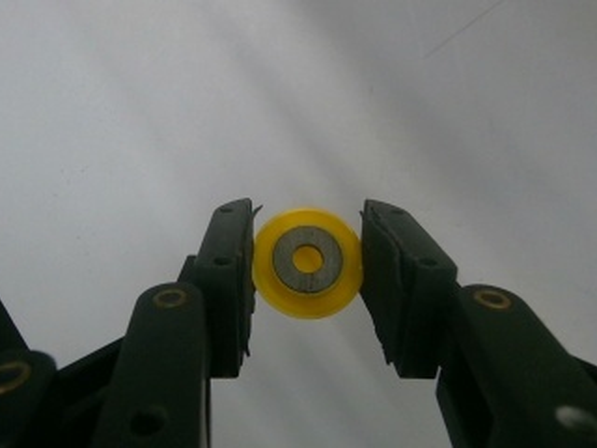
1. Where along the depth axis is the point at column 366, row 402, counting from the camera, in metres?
0.160
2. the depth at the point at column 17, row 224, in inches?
6.7
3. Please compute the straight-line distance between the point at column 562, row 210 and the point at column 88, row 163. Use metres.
0.202
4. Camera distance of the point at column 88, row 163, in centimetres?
17.4
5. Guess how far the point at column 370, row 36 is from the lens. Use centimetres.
18.4
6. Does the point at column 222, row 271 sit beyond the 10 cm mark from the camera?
No
